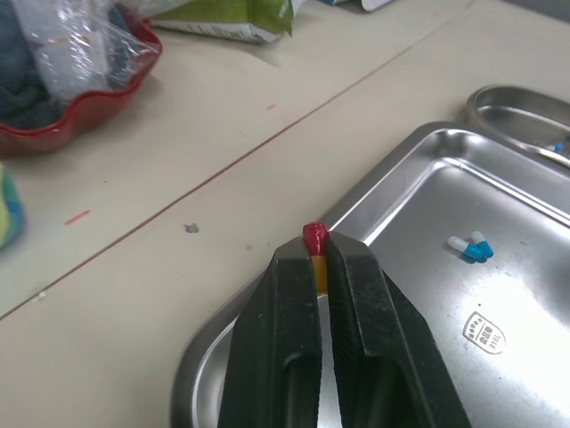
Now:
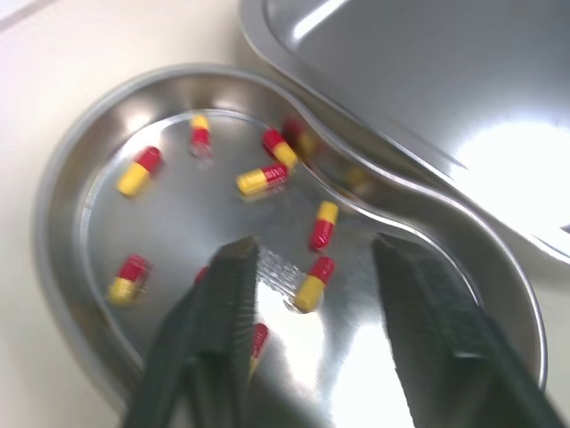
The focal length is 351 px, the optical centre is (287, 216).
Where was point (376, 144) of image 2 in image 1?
out of view
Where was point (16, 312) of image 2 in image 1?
out of view
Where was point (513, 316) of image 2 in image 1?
out of view
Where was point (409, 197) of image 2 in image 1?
out of view
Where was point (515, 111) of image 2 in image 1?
out of view
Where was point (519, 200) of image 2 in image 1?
out of view
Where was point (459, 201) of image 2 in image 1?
out of view
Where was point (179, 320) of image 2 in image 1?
on the gripper
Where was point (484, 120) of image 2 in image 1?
out of view
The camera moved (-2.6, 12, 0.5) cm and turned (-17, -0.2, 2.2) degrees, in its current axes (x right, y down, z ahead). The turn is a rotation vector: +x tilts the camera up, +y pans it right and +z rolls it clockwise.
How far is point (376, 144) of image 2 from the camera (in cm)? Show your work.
In image 1: out of view, so can't triangulate
Depth ~ 13.4 cm
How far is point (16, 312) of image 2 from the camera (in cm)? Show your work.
In image 1: out of view, so can't triangulate
Depth ~ 11.6 cm
